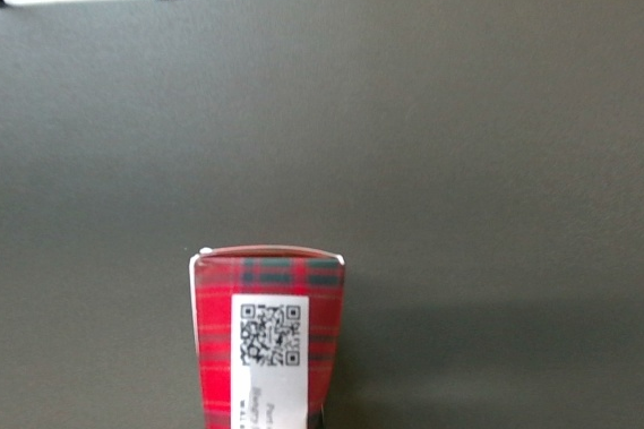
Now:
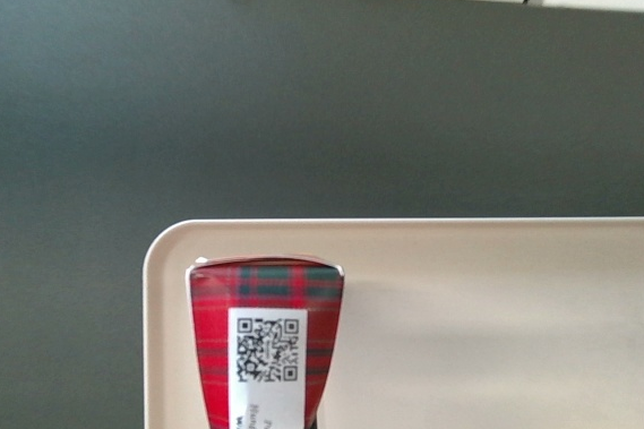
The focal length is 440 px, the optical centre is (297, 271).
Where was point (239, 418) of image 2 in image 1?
moved
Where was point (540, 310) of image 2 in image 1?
out of view
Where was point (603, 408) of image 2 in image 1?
out of view
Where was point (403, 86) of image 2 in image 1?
out of view
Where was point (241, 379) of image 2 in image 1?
moved
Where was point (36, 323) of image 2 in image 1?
out of view
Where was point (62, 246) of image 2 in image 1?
[591, 336]
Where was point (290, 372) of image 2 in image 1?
moved
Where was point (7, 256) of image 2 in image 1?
[521, 355]
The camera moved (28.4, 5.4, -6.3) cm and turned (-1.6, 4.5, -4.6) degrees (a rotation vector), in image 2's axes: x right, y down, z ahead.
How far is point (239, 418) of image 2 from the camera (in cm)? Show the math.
Match in image 1: it moved, so can't triangulate
Depth by eye ≈ 10.3 cm
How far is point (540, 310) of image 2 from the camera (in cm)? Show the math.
Match in image 1: out of view, so can't triangulate
Depth by eye ≈ 31.1 cm
